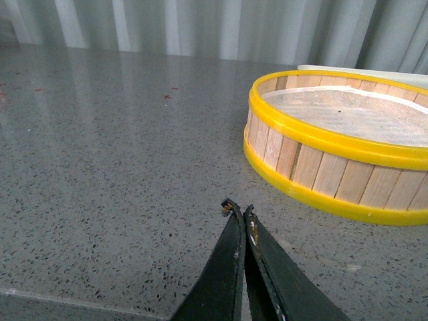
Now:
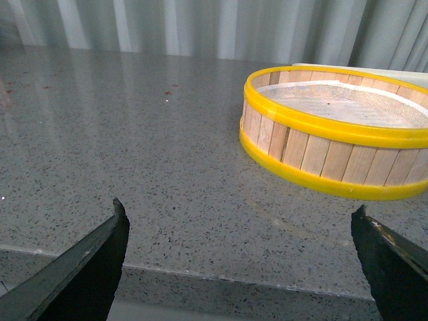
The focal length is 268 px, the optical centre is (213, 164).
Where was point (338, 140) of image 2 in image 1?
[357, 160]
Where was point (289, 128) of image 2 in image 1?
[300, 143]
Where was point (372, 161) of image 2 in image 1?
[395, 183]
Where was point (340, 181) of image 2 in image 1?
[357, 204]
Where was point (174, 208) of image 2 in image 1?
[170, 235]
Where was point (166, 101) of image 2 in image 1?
[165, 106]
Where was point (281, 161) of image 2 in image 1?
[291, 179]
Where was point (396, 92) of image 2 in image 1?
[414, 100]
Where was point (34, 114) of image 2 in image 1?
[23, 120]
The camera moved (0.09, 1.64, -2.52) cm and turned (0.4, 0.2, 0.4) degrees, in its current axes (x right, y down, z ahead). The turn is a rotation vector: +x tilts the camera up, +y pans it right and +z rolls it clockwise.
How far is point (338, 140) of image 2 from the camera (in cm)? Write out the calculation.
In image 1: (357, 160)
Lens distortion: small
Corrected for the turn = (357, 160) rotated by (-0.4, -0.2, -0.4) degrees = (356, 161)
Parallax in y = 161 - 140 = 21 px
Pixels from centre = 161 - 164 = -3 px
Depth = (focal length * move down - pixels from centre * move ahead) / parallax = (268 * 1.64 - (-3) * (-2.52)) / 21 = (439.52 - 7.56) / 21 = 431.96 / 21 = 20.6 cm
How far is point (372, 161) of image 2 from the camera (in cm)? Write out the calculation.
In image 1: (395, 183)
Lens distortion: small
Corrected for the turn = (395, 183) rotated by (-0.4, -0.2, -0.4) degrees = (394, 184)
Parallax in y = 184 - 161 = 23 px
Pixels from centre = 184 - 164 = 20 px
Depth = (focal length * move down - pixels from centre * move ahead) / parallax = (268 * 1.64 - 20 * (-2.52)) / 23 = (439.52 - (-50.4)) / 23 = 489.92 / 23 = 21.3 cm
